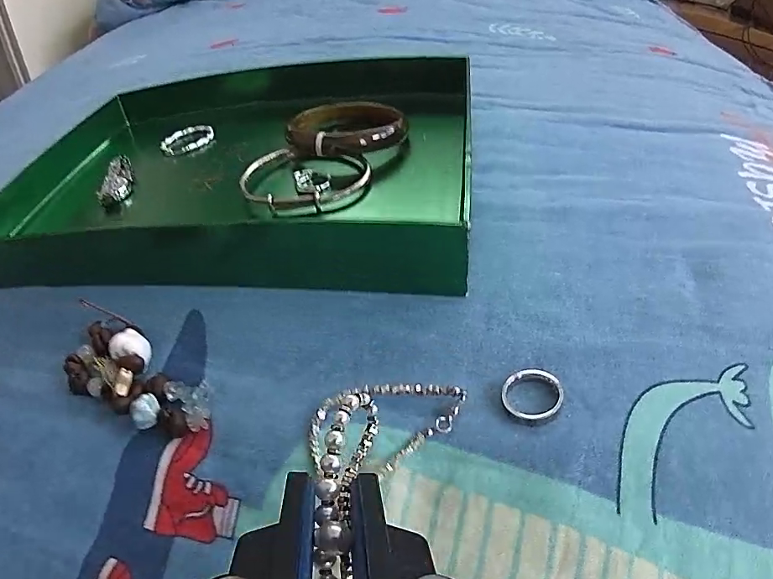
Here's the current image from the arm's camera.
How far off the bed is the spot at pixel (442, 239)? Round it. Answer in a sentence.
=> Its height is 3 cm.
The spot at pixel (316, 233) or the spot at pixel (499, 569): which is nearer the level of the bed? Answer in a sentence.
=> The spot at pixel (499, 569) is lower.
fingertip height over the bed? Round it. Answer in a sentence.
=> The tips are 2 cm up.
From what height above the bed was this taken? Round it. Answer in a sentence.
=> The camera is at 14 cm.
